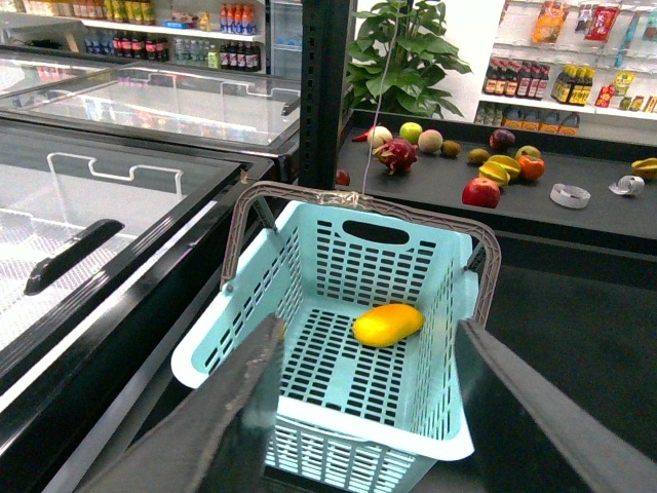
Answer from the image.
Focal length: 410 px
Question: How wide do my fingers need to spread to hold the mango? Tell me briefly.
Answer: About 6.5 centimetres, judging by the image.

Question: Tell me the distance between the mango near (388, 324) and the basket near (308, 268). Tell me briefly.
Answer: It's about 17.1 centimetres.

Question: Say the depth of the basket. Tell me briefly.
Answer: Depth: 71.9 centimetres.

